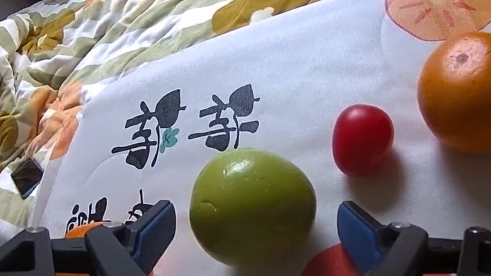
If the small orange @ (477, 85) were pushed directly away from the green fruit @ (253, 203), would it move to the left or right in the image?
right
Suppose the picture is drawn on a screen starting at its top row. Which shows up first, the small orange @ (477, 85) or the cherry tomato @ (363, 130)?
the small orange
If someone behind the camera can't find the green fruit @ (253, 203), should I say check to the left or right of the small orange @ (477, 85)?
left
